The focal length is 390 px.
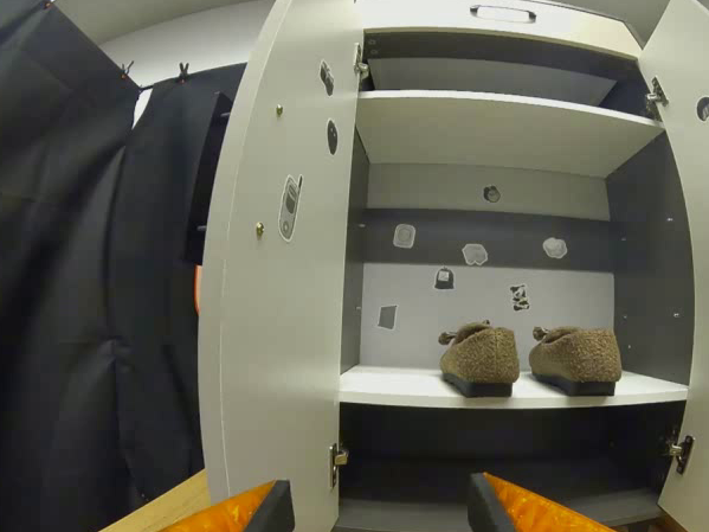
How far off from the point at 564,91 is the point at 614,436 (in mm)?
775

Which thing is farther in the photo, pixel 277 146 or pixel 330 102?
pixel 330 102

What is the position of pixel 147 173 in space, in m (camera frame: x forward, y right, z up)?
(0.985, -0.617, 0.331)

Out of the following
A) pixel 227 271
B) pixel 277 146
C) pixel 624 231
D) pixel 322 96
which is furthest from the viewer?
pixel 624 231

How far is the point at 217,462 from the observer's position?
17.0 cm

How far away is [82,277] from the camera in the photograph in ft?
2.582

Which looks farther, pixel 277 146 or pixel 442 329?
pixel 442 329

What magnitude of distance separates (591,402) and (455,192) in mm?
512

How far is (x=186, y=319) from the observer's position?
95.7cm

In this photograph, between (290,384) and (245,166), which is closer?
(245,166)

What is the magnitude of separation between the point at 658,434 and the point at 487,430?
32.0cm

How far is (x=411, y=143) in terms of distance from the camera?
0.661 metres

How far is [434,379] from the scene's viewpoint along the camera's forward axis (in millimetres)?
519

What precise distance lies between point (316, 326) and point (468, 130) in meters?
0.464

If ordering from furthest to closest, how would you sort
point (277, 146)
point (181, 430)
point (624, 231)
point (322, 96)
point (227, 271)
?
1. point (181, 430)
2. point (624, 231)
3. point (322, 96)
4. point (277, 146)
5. point (227, 271)

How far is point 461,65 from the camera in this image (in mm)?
610

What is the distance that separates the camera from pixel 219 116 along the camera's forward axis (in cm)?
103.2

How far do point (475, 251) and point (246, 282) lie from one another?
0.569 m

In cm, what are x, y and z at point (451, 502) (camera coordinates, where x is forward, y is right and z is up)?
(41.3, 13.1, -36.7)

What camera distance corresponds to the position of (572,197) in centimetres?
67.8

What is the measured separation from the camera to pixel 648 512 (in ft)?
0.925

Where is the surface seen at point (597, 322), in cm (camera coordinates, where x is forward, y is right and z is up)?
(63.4, 48.2, -11.5)

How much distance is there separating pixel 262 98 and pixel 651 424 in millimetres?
669
